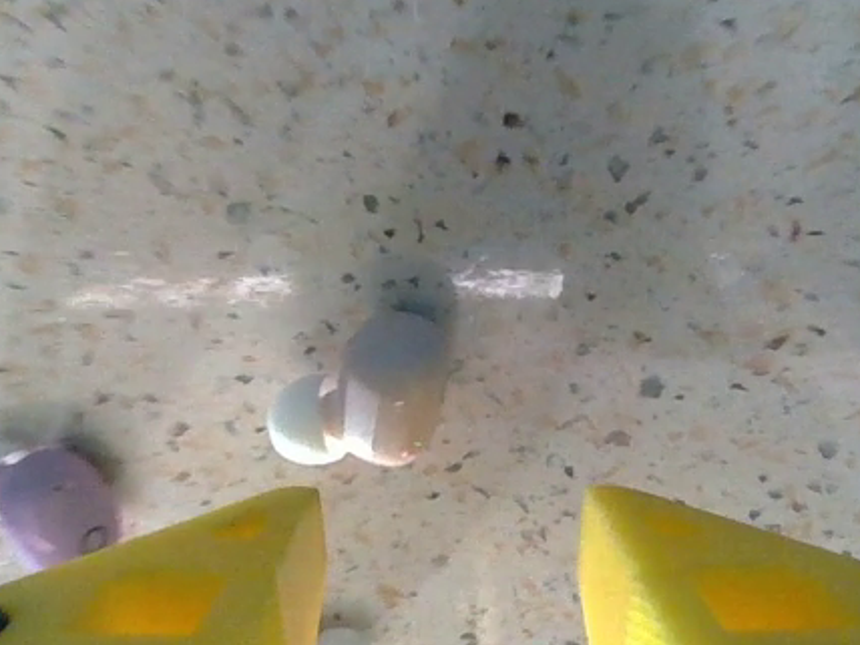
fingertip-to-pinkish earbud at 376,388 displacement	Left 0.9 centimeters, then up 1.2 centimeters, then forward 1.1 centimeters
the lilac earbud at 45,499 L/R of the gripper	Left
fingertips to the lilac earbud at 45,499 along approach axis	1.8 centimeters
